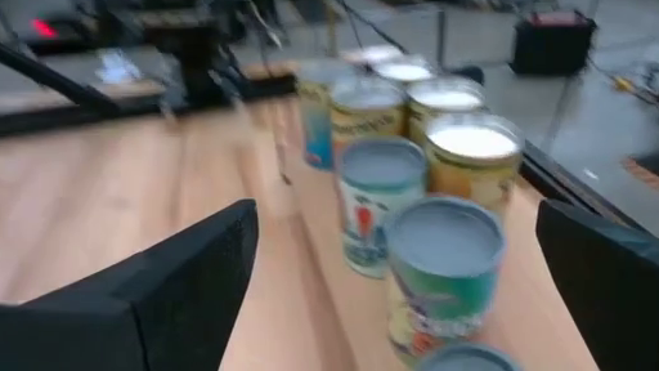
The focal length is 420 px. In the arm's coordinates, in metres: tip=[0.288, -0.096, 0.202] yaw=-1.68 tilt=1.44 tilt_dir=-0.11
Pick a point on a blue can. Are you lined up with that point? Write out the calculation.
Blue can: at (321, 71)
Where the gripper would land if it went straight down: below the image
Offset right in the image ≈ -0.053 m
Offset up in the image ≈ 0.304 m
Image right, in the arm's axes = (cos(yaw), sin(yaw)) = (cos(-1.68), sin(-1.68)) = (-0.109, -0.994)
Image up, in the arm's axes = (-sin(yaw), cos(yaw)) = (0.994, -0.109)
Move = offset right × image right + offset up × image up = -0.053 × (-0.109, -0.994) + 0.304 × (0.994, -0.109) = (0.308, 0.020) m
Target = tip + move = (0.288, -0.096) + (0.308, 0.020) = (0.596, -0.076) m
Distance to move = √(0.308² + 0.020²) = 0.309 m
Lined up (within 0.02 m)? 0.309 ≥ 0.02, so no
